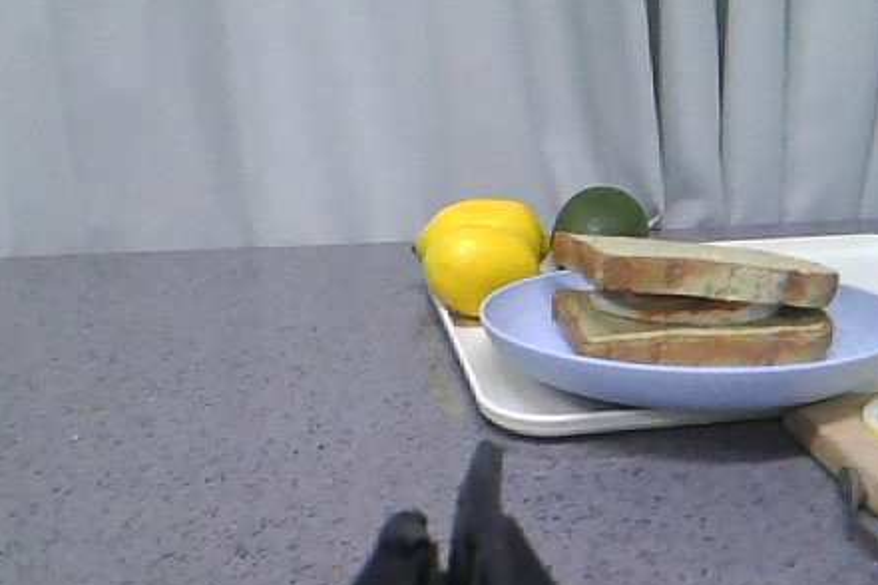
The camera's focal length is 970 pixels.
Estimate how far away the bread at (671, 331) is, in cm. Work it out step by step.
Actual size ≈ 14.2 cm
Edges: (558, 322), (828, 344)
Size in the image = √((828 - 558)² + (344 - 322)²) = 271 px
Depth = focal length · actual size / size in the image = 970 · 14.2 / 271 = 50.8 cm
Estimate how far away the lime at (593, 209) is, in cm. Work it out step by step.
Actual size ≈ 5.5 cm
Edges: (563, 208), (644, 212)
Size in the image = √((644 - 563)² + (212 - 208)²) = 81 px
Depth = focal length · actual size / size in the image = 970 · 5.5 / 81 = 65.9 cm
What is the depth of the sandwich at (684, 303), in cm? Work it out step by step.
Actual size ≈ 15.2 cm
Edges: (556, 294), (828, 314)
Size in the image = √((828 - 556)² + (314 - 294)²) = 273 px
Depth = focal length · actual size / size in the image = 970 · 15.2 / 273 = 54.0 cm
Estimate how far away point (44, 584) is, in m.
0.377
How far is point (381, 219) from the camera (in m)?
0.797
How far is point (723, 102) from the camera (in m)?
0.799
